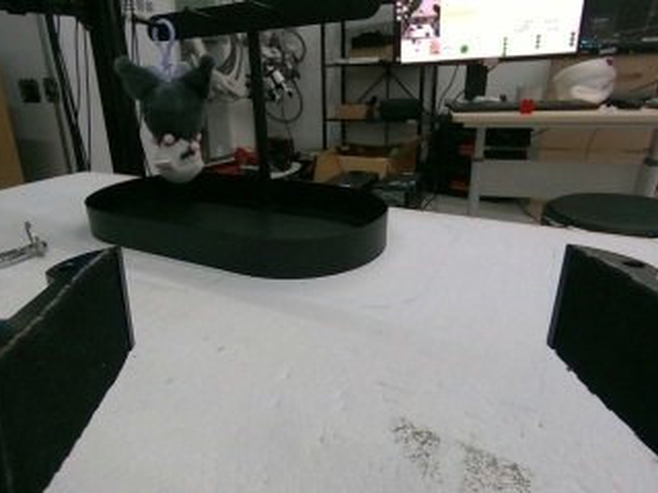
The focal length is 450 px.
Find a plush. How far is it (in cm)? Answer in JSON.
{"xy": [171, 91], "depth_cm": 43.7}
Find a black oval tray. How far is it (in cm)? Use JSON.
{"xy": [290, 226], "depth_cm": 41.4}
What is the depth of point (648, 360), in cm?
6.2
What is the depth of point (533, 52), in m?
1.478
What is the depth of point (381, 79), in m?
3.114
